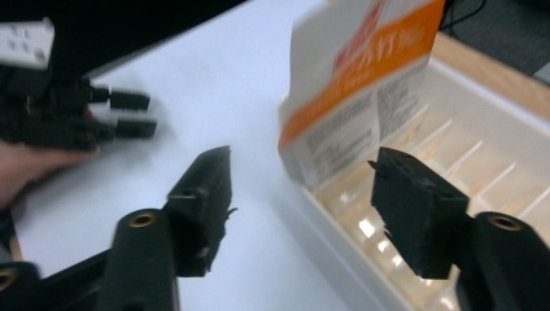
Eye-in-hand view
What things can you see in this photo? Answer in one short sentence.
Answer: A printed packet, a pale ribbed tray, black gripper jaws, another black gripper and part of a hand are in view over a table.
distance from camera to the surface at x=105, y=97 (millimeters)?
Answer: 313 millimetres
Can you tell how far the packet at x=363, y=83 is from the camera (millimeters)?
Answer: 179 millimetres
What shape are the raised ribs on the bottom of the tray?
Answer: Straight, thin, parallel lines
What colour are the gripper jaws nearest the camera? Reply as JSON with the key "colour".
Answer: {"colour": "black"}
